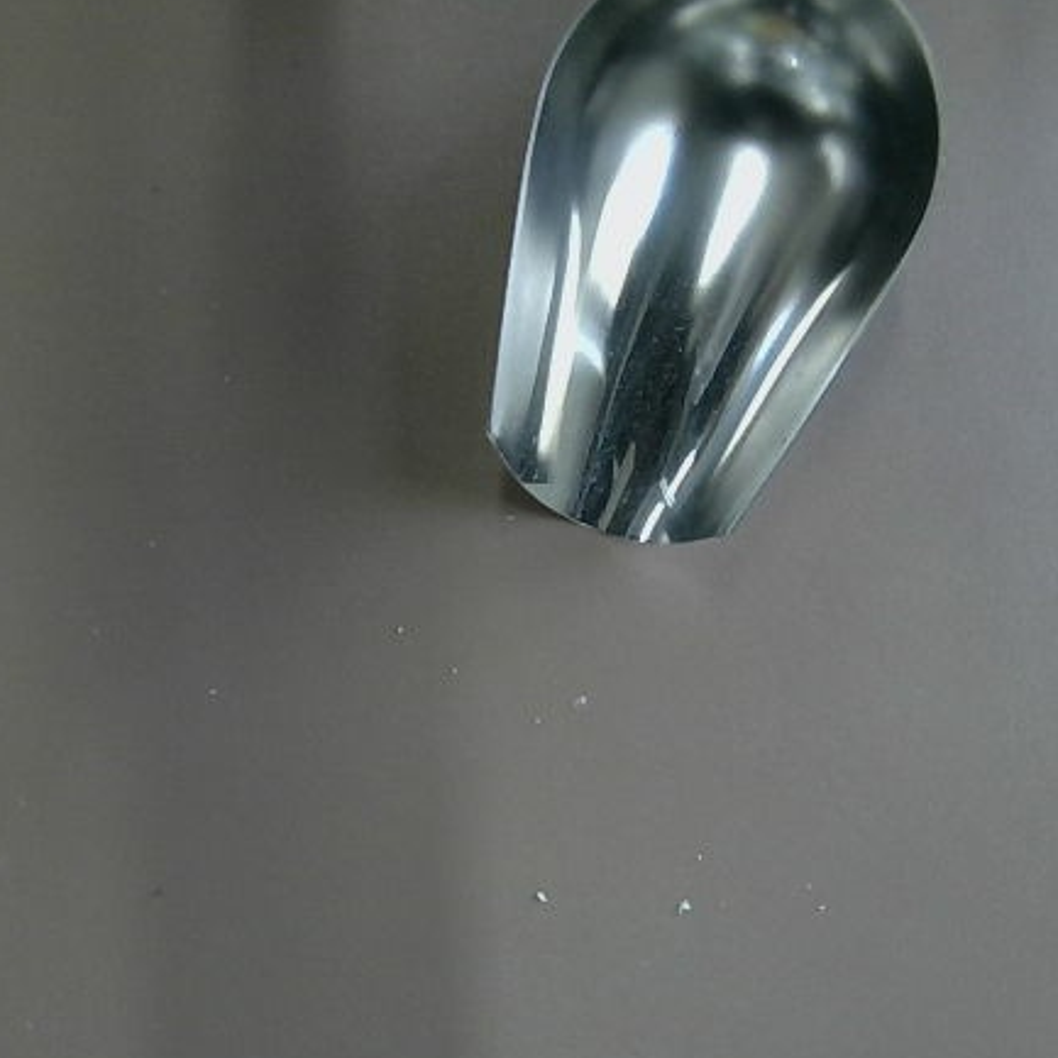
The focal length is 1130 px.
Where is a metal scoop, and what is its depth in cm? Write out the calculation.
Location: (734, 157)
Edge pixels: (516, 225), (888, 281)
Size in the image = √((888 − 516)² + (281 − 225)²) = 376 px
True size ≈ 9.4 cm
Depth = focal length × true size / size in the image = 1130 × 9.4 / 376 = 28.2 cm
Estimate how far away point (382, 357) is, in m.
0.311
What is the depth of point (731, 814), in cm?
31.4
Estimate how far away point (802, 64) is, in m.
0.280
